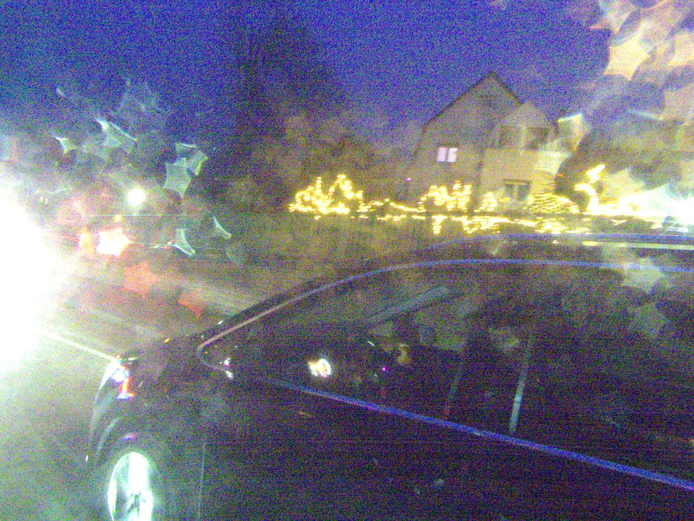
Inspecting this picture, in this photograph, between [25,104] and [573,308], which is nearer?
[573,308]

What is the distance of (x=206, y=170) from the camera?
126ft

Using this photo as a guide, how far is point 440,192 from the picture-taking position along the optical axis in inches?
690

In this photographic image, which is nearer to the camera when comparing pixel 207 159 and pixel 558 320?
pixel 558 320

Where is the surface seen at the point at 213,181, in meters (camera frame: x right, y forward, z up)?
(-10.23, 32.83, 5.79)

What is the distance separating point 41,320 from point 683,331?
9.16 m

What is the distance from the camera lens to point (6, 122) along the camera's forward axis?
22.0 ft

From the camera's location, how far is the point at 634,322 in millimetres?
1293

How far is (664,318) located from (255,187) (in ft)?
115

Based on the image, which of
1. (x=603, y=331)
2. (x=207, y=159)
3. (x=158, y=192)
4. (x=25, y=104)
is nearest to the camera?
(x=603, y=331)

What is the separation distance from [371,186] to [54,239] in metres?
13.3

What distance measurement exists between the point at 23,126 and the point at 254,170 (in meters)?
28.3

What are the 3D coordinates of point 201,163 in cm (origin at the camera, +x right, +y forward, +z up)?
(-1278, 3752, 814)

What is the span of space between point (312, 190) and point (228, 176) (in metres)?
18.7

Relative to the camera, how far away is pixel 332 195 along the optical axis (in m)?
18.3

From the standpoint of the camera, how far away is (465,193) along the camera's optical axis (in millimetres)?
17550

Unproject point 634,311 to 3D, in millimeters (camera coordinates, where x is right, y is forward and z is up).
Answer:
(806, 1205, -139)

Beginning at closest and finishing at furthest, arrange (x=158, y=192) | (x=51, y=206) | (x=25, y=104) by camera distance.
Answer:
(x=25, y=104)
(x=158, y=192)
(x=51, y=206)

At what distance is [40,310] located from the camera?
27.6ft

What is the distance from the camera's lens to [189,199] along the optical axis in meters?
24.7

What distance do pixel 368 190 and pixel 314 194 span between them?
233cm

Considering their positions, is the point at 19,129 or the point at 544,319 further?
the point at 19,129

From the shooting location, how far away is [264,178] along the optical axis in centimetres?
3386
